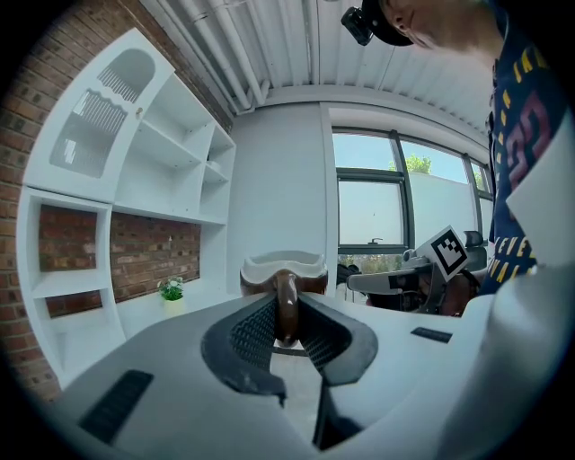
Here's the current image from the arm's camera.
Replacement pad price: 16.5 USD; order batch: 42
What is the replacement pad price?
The replacement pad price is 16.5 USD.
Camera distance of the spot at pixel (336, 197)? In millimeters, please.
1133 mm
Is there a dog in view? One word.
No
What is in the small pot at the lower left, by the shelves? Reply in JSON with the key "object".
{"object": "green plant"}
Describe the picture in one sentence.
A gripper holds a brown object in a bright room with white shelves against a brick wall, a potted plant, large windows, and a person in a dark patterned shirt on the right beside a device bearing a black-and-white square marker.
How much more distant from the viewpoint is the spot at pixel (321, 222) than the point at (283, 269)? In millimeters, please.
1022 mm
